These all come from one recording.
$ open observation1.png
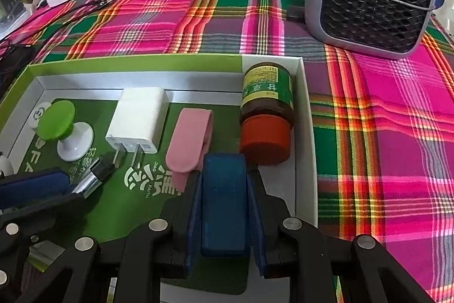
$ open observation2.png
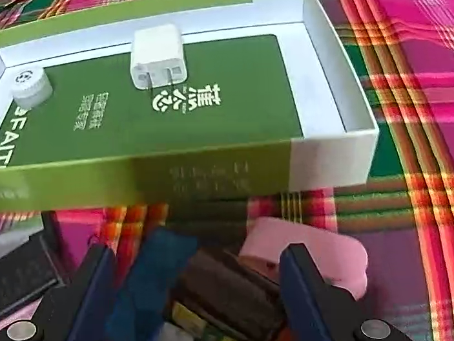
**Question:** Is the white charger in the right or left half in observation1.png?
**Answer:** left

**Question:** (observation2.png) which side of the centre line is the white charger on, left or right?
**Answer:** left

